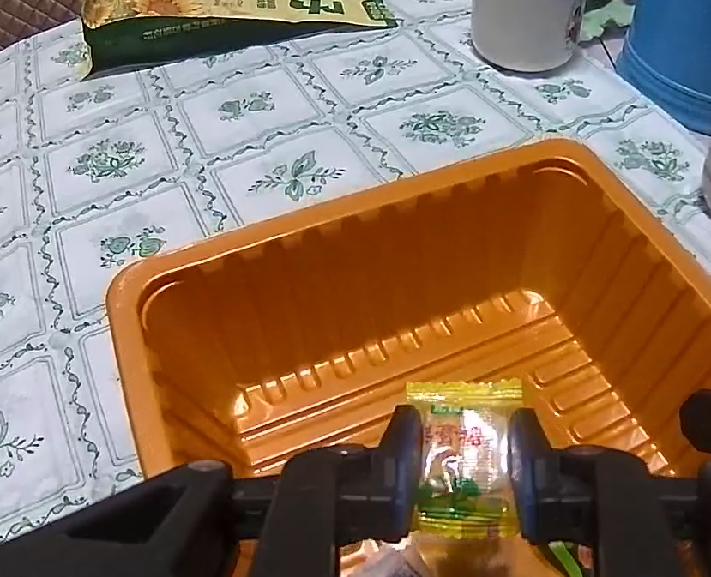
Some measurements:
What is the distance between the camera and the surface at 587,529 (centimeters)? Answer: About 9.1 cm.
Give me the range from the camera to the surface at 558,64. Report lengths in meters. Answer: About 0.419 m.
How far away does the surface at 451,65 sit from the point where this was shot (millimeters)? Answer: About 436 mm.
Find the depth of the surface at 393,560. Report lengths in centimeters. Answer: About 20.4 cm.
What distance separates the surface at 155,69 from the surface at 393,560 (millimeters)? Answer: About 396 mm.
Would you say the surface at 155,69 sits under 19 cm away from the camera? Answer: No.
